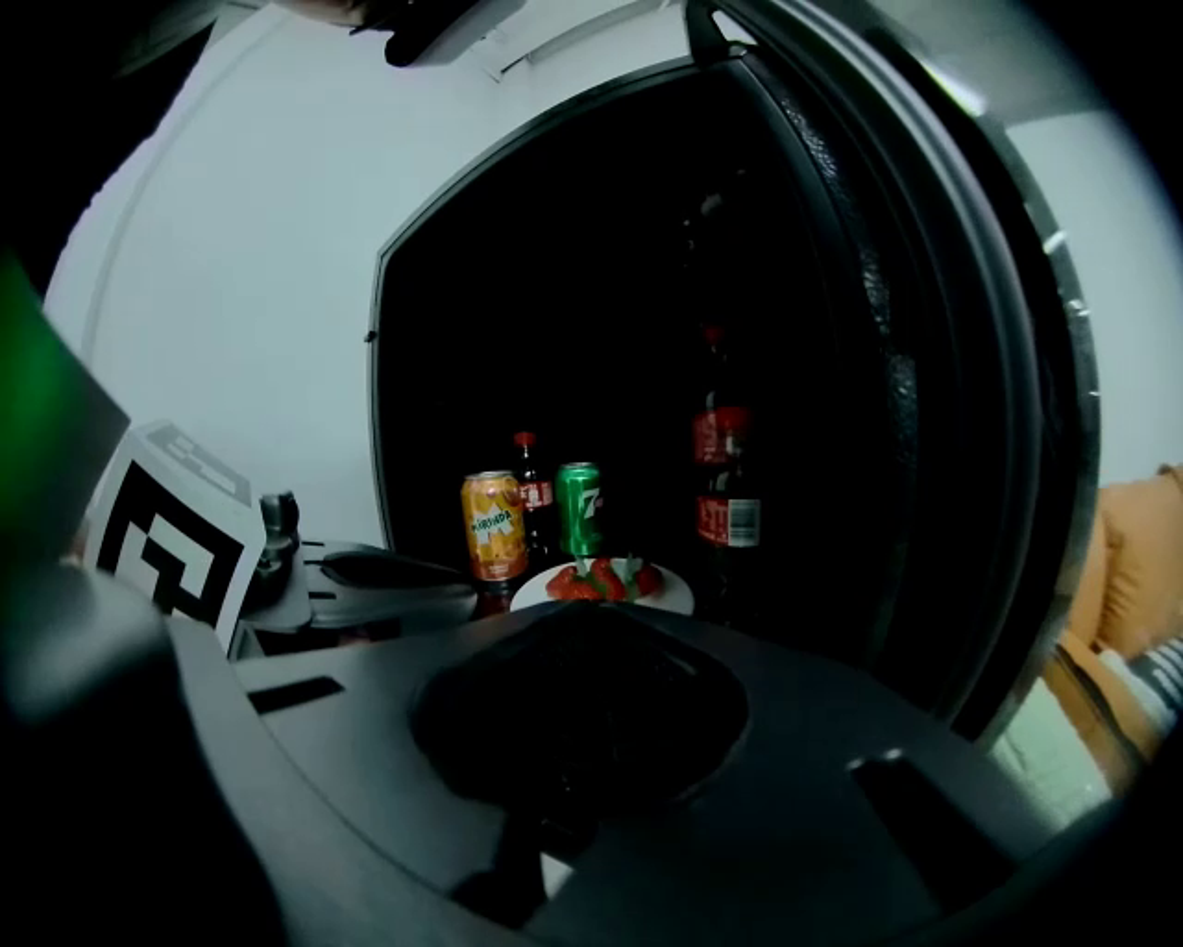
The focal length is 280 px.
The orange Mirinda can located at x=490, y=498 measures 2.2 inches across.
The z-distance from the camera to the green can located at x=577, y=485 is 12.2 inches.
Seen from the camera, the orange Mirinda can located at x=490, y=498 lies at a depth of 10.1 inches.
